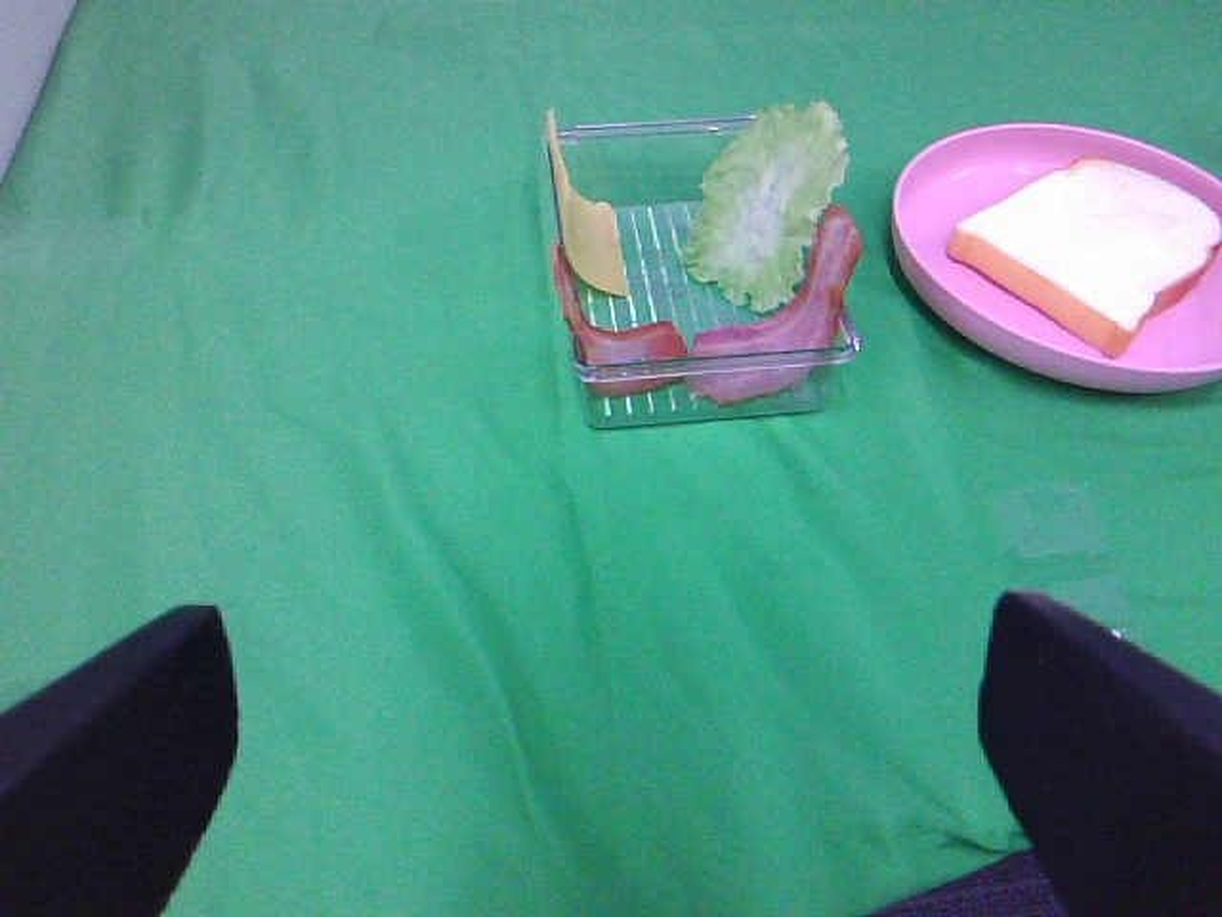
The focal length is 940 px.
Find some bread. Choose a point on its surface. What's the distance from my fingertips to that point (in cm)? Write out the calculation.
Where the fingertips would meet: at (606, 663), depth ≈ 12.1 cm
Bread: at (1100, 243), depth ≈ 51.7 cm
Forward = object depth - fingertip depth = 51.7 - 12.1 = 39.6 cm
Right of the fingertips ≈ 26.8 cm
Down from the fingertips ≈ -12.5 cm
Total distance = √(forward² + right² + down²) = √(39.6² + 26.8² + (-12.5)²) = 49.4 cm
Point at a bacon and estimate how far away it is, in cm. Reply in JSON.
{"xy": [804, 325], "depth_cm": 47.2}
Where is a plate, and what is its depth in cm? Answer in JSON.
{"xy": [969, 170], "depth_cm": 58.3}
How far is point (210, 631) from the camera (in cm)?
11.4
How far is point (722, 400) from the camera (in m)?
0.463
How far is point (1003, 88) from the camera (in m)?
0.667
